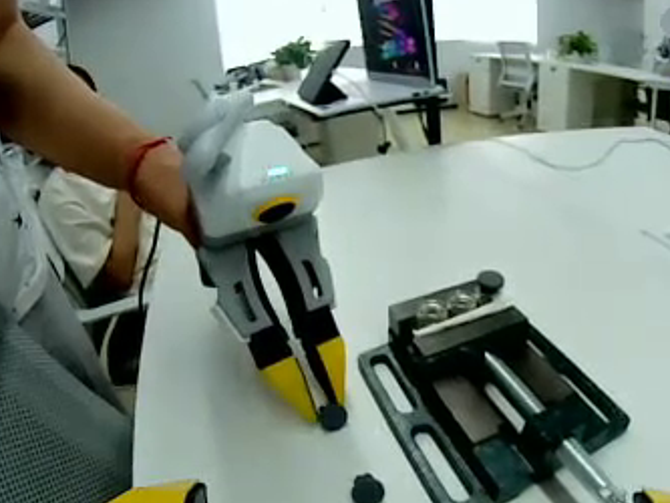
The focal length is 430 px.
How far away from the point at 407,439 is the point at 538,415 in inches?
3.18

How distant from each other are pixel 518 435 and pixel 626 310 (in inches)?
7.66

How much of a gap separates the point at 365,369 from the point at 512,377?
0.108 metres

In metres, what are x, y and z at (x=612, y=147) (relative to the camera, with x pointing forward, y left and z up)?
(0.736, -0.564, 0.232)

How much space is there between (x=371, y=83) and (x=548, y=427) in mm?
897

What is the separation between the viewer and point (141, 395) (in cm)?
31.1

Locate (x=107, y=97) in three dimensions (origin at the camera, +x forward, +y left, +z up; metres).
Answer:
(3.707, 2.347, 1.574)

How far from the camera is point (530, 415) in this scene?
20.1 centimetres

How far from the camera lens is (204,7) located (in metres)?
3.613

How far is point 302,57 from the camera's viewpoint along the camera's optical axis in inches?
115.76

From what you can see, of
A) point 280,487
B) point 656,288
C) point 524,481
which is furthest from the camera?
point 656,288

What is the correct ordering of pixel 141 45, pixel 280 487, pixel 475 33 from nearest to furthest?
pixel 280 487 < pixel 141 45 < pixel 475 33

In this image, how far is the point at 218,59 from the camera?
389.2 centimetres

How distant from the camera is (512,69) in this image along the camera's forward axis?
377.6cm

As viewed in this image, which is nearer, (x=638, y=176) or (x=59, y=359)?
(x=59, y=359)

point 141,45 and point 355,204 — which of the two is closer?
point 355,204

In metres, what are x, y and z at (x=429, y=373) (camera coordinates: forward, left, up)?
(0.248, -0.057, -0.074)

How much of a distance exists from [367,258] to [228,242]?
0.215 metres

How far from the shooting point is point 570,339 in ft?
0.963

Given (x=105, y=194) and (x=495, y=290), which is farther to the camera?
(x=105, y=194)

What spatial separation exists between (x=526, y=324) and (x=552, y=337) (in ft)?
0.198

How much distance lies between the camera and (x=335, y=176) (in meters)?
0.708

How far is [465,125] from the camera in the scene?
160.51 inches
